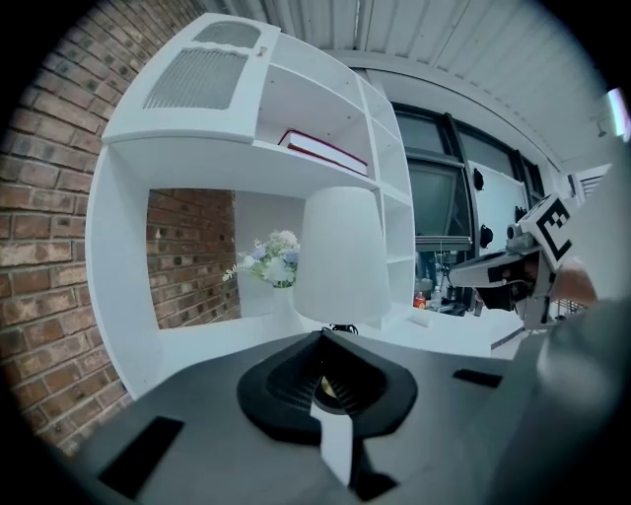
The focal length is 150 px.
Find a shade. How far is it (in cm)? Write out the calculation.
Position in the image: (343, 256)
Endpoints: (341, 186), (341, 324)
Apparent span = 324 - 186 = 138 px
Actual span ≈ 16.8 cm
Depth = focal length * actual span / apparent span = 150 * 16.8 / 138 = 18.3 cm
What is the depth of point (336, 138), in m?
0.554
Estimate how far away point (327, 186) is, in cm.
45.4
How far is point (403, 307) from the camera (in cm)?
63.6
